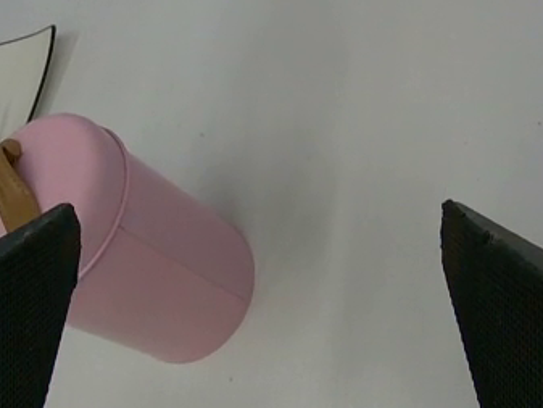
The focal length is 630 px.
Operator: Would the hand remain short of the lunch box at (x=115, y=244) following a 3.7 centimeters forward move along its axis? (Y/N)
Robot: Y
Operator: Sideways, where's the lunch box at (x=115, y=244) compared to the fingertips?
Robot: Left by 7.2 centimeters
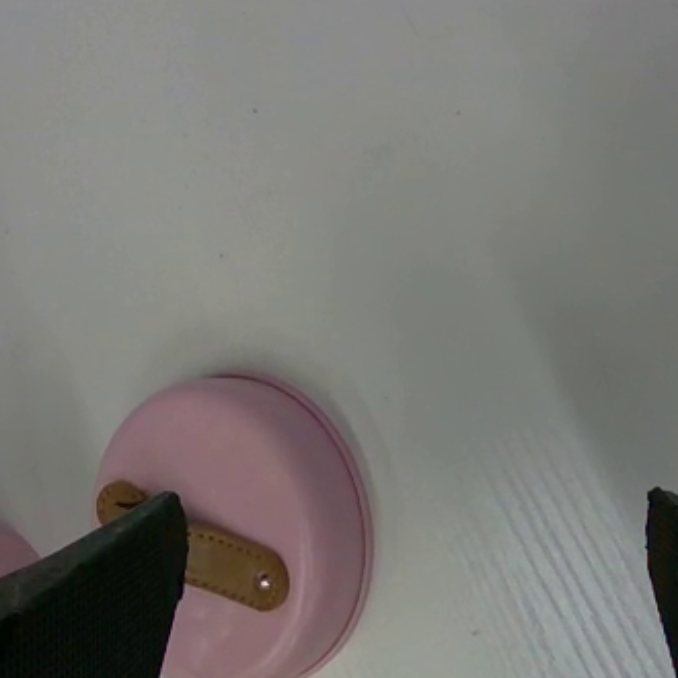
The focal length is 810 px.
Operator: Would the hand remain short of the brown strap handle at (x=231, y=568) following a 6 centimeters forward move along its axis? (Y/N)
Robot: N
Operator: Sideways, where's the brown strap handle at (x=231, y=568) compared to the fingertips?
Robot: Left by 5.5 centimeters
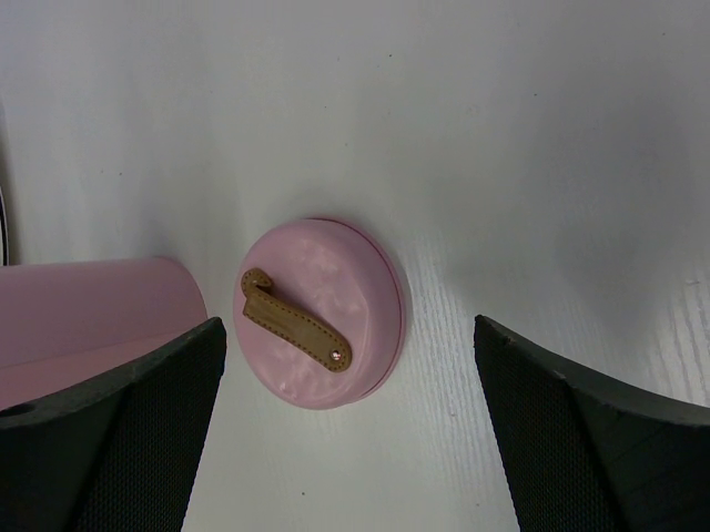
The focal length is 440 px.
Operator: Would the hand remain short of the lunch box at (x=90, y=316) following a 4 centimeters forward move along its axis? (Y/N)
Robot: Y
Operator: Sideways, where's the lunch box at (x=90, y=316) compared to the fingertips?
Robot: Left by 14.9 centimeters
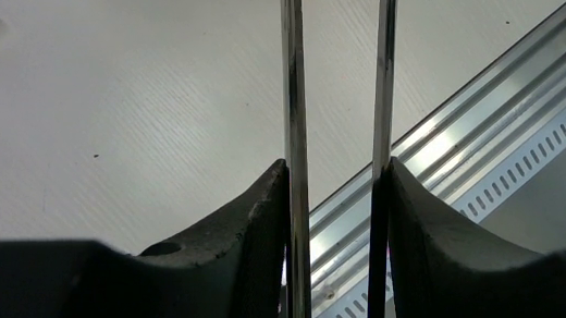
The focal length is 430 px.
Operator: Would the hand remain short of the metal rail at (x=496, y=123) following a 10 centimeters forward move along its axis? (Y/N)
Robot: Y
Operator: Sideways, where's the metal rail at (x=496, y=123) compared to the fingertips?
Robot: Right by 16.3 centimeters
